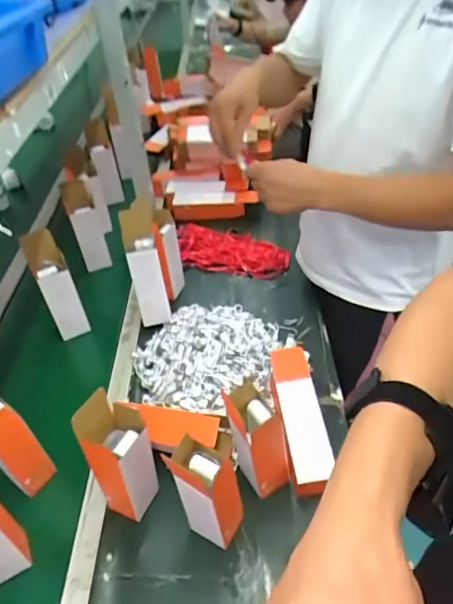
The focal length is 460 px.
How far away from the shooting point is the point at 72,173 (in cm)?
122.5

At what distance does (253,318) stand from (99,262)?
1.569 ft

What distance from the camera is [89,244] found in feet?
3.885

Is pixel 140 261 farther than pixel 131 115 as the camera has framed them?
No

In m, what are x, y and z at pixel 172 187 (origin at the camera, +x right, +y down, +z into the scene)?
(-0.172, -0.363, 1.457)

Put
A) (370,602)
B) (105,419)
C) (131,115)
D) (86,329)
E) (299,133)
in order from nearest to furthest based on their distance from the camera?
(370,602) → (105,419) → (86,329) → (131,115) → (299,133)

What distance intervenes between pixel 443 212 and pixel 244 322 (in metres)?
0.431

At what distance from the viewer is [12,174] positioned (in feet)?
5.161

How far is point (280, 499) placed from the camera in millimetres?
759

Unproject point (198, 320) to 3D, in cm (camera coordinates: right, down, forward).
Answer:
(-6.1, 4.1, 100.2)

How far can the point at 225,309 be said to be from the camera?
100.6cm

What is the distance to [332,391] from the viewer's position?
0.865 meters

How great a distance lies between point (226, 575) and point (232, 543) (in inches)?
1.72

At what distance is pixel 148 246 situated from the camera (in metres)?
0.974

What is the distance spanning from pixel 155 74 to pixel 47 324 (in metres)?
1.861

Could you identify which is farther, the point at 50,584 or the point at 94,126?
the point at 94,126

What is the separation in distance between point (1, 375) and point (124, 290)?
14.75 inches

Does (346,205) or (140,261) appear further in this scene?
(140,261)

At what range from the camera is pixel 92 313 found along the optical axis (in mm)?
1255

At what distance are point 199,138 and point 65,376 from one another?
30.72 inches

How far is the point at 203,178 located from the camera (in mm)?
1437

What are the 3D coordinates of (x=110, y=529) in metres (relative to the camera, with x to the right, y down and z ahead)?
(-0.182, 0.356, 0.721)

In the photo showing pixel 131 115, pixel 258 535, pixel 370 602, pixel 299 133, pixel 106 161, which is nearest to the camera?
pixel 370 602
